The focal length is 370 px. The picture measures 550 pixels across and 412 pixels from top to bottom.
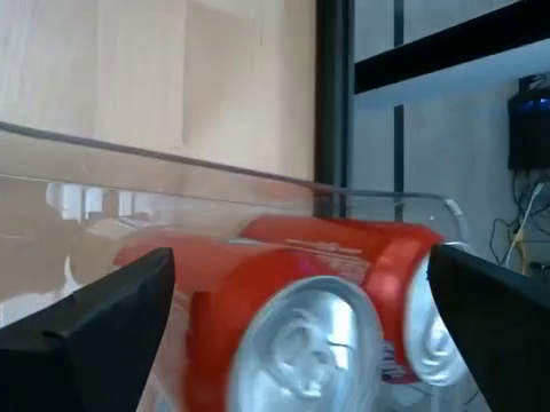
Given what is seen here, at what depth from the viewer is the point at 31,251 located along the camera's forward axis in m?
0.17

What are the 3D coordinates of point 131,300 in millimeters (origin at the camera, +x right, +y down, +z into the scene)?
(-31, 20, 78)

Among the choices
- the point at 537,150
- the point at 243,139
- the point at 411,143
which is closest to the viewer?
the point at 243,139

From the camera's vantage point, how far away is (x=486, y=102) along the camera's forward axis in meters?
1.99

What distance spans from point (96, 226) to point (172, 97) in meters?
0.08

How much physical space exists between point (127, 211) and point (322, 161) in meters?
0.14

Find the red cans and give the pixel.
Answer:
(289, 285)

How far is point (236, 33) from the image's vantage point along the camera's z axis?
0.23 m

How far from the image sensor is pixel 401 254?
14.2 cm

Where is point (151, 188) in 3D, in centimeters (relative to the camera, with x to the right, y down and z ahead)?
(-6.7, -1.0, 20.0)

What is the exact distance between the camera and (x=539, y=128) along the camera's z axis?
6.738 ft

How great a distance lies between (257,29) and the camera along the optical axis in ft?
0.79

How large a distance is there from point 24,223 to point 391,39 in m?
1.67

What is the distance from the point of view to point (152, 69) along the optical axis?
0.655ft

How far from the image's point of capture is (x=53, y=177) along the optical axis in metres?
0.17

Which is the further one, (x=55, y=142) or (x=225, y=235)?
(x=225, y=235)

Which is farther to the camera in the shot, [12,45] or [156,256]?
[12,45]

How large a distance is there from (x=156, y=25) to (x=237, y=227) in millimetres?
124
